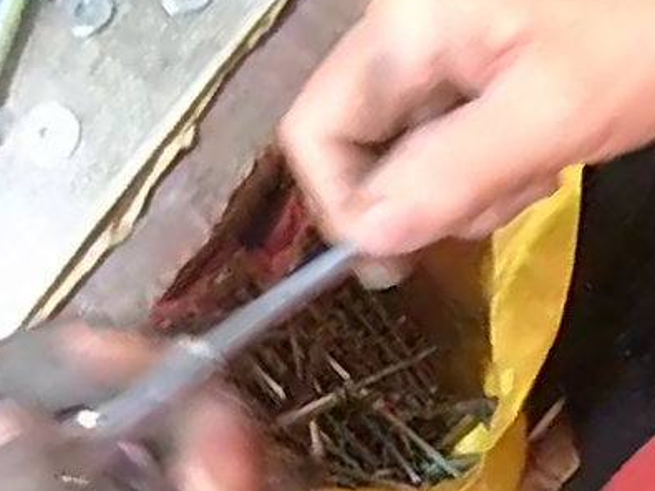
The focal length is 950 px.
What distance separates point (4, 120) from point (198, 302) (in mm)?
91

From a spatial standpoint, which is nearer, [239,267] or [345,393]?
[239,267]

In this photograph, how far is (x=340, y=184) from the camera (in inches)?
9.40

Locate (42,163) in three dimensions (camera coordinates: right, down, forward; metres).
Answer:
(-0.096, -0.028, 0.321)

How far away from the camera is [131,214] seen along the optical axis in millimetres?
320

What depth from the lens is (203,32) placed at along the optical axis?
33.7cm

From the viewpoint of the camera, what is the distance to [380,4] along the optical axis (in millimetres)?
228

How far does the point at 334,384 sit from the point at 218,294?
0.289 m

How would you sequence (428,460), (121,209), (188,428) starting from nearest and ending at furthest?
1. (188,428)
2. (121,209)
3. (428,460)

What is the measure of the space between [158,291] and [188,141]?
0.052 m

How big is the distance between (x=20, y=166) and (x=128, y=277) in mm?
53

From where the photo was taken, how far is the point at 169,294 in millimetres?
315

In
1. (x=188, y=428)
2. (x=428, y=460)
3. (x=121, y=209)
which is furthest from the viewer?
(x=428, y=460)

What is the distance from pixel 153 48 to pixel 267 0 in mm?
44

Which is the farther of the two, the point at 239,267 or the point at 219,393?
the point at 239,267

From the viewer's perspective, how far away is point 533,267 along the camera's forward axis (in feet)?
1.357

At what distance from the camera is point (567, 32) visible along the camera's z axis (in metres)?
0.217

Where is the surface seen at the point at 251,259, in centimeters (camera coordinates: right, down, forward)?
(-2.8, 0.5, 34.8)

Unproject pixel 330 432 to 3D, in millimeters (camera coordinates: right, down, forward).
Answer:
(2, 118, 597)

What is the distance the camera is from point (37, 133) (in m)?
0.325

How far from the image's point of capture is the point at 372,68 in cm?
22.9

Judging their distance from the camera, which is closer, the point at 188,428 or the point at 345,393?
the point at 188,428
